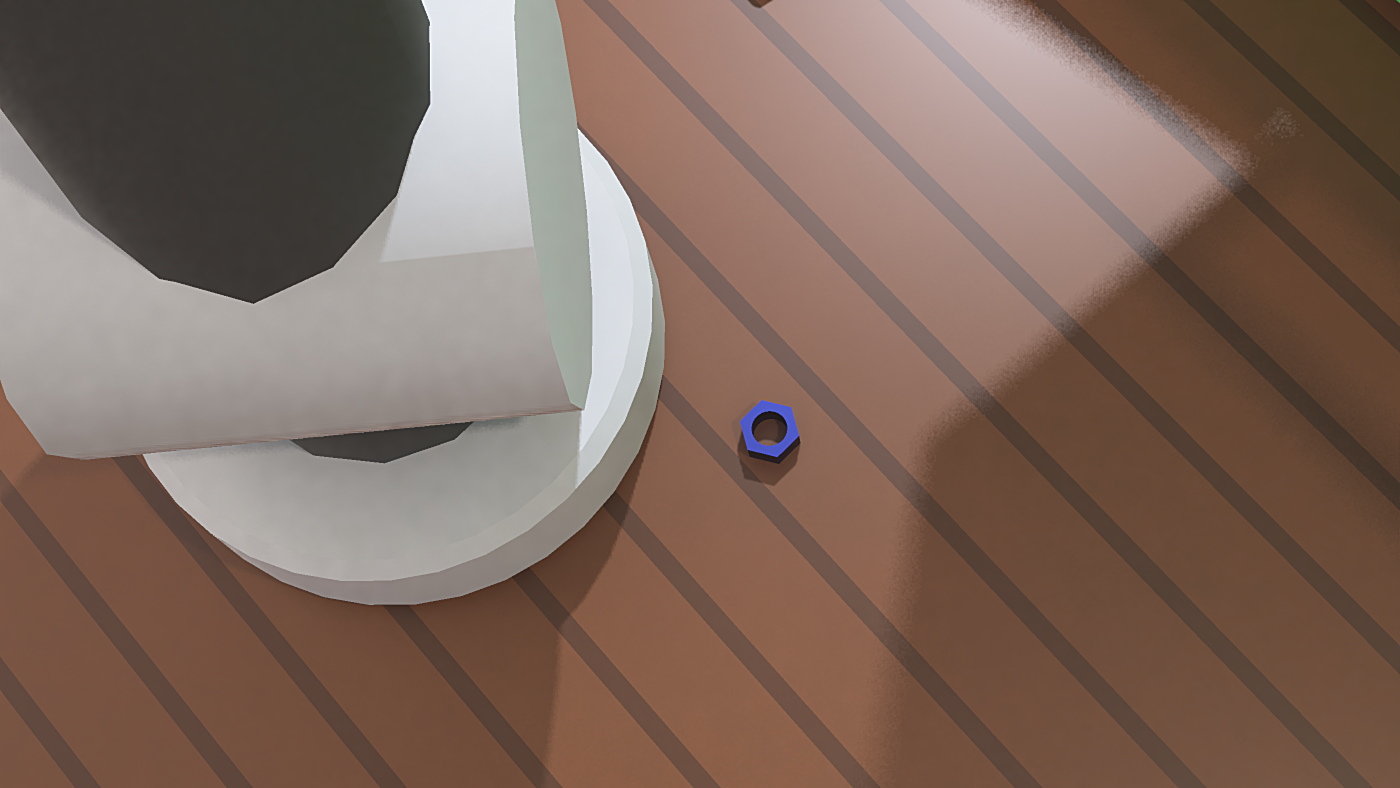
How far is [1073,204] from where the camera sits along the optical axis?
1.888ft

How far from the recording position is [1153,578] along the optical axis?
547mm

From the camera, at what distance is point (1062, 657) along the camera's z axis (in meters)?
0.54

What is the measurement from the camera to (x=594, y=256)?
546 millimetres

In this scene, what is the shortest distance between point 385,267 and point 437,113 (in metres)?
0.03

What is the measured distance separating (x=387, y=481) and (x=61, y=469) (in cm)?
9.9

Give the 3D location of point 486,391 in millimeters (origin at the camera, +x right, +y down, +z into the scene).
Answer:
(-42, 0, 457)

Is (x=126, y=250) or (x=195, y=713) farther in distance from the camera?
(x=195, y=713)

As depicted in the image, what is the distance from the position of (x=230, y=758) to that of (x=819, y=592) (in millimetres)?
146

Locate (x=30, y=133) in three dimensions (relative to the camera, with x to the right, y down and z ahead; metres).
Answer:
(-0.115, -0.045, 0.399)

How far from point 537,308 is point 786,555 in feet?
0.46

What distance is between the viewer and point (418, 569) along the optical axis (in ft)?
1.74

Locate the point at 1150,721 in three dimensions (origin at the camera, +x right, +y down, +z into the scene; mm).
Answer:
(104, 76, 537)

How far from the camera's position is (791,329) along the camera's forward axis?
0.57 metres

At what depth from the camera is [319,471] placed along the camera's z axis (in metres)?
0.54

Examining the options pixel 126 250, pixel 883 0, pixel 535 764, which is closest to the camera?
pixel 126 250

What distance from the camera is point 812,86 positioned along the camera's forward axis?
59.1 cm

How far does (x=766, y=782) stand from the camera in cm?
54.1

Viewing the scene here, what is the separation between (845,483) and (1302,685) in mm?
116

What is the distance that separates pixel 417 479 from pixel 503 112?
0.426 ft

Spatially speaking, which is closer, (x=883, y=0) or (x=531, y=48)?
(x=531, y=48)

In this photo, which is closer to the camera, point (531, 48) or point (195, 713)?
point (531, 48)

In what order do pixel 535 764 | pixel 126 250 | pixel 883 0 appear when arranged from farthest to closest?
pixel 883 0 > pixel 535 764 > pixel 126 250
